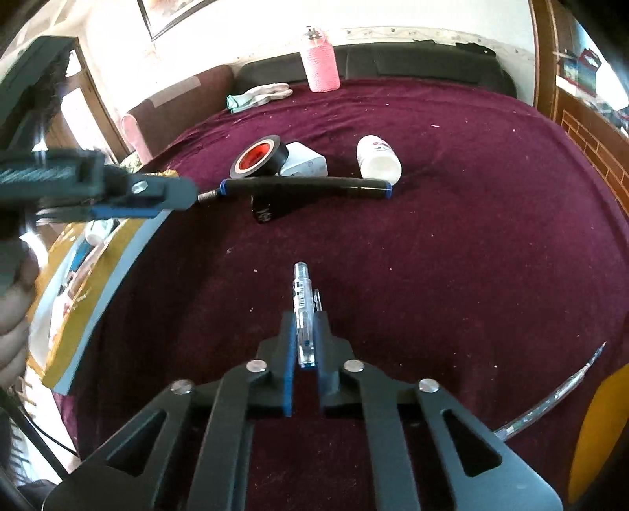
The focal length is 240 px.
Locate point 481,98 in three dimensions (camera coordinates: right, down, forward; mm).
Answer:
(400, -355, 338)

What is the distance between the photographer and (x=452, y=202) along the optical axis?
173 millimetres

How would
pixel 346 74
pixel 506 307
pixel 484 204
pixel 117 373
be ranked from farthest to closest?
pixel 346 74
pixel 484 204
pixel 117 373
pixel 506 307

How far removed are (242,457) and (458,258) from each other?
6.36 inches

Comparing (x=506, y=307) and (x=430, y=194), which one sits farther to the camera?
(x=430, y=194)

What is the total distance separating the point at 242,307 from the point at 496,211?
0.218m

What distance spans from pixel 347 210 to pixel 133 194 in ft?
0.510

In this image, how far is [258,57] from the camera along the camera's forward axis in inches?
53.08

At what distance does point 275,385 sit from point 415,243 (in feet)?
0.438

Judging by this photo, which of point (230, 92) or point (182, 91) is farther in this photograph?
point (230, 92)

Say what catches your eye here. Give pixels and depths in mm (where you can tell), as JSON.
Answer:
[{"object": "matt maroon cloth", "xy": [452, 243], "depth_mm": 148}, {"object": "clear glossy plastic pen", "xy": [302, 314]}]

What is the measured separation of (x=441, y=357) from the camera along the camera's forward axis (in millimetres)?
105

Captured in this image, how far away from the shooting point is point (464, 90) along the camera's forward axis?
1.241ft

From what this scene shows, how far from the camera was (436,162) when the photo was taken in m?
0.213

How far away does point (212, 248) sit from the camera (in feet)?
0.661

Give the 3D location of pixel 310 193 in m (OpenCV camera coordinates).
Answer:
(0.007, -0.053, 0.198)

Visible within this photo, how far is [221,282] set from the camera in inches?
6.86

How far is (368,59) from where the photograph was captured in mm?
1041
